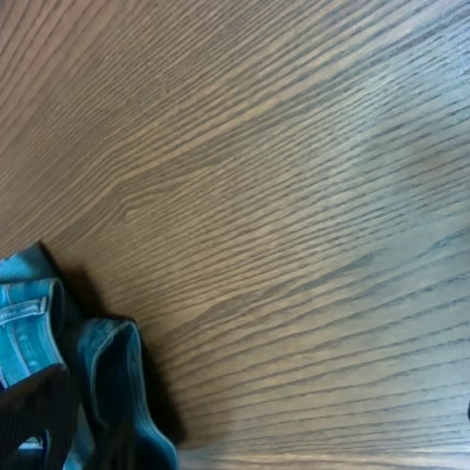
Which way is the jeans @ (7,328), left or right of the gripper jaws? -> From what I can see, left.
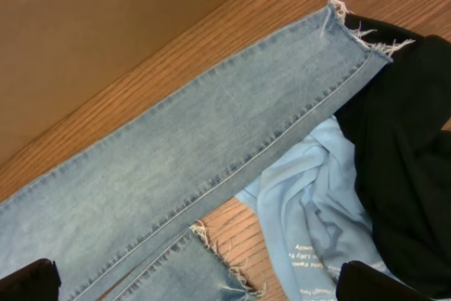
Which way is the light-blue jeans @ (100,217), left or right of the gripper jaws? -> From what I can see, left.
